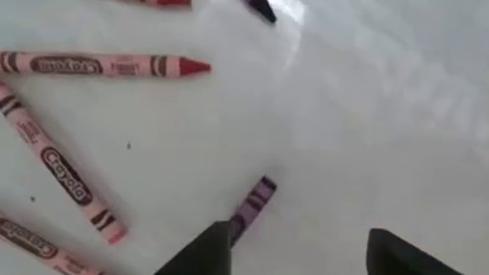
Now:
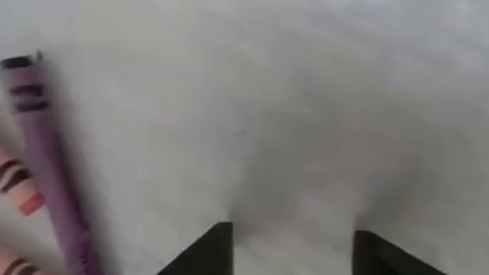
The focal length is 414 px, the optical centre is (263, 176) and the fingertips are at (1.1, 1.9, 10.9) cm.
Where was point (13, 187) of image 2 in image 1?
[106, 226]
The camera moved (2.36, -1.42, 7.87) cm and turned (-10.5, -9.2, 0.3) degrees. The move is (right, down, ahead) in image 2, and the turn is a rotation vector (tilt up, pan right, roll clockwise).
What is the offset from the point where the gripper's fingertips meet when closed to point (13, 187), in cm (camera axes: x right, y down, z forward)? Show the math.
Match in image 1: (106, 226)
Lens distortion: small
Without the rotation = (106, 226) rotated by (10.5, 9.2, -0.3) degrees = (179, 150)
Parallax in x = 179 - 13 = 166 px
Pixels from centre = 179 - 263 = -84 px
Depth = (focal length * move right - pixels from centre * move ahead) / parallax = (414 * 2.36 - (-84) * 7.87) / 166 = (977.04 - (-661.08)) / 166 = 1638.12 / 166 = 9.9 cm
Right of the camera = (x - centre x) * depth / focal length = (13 - 263) * 9.9 / 414 = -6.0 cm
Down from the camera = (y - centre y) * depth / focal length = (187 - 176) * 9.9 / 414 = 0.3 cm
Offset = (right, down, depth) - fingertips = (-6.0, 0.3, 9.9) - (1.1, 1.9, 10.9) = (-7.1, -1.6, -1.0) cm
Between the fingers? no
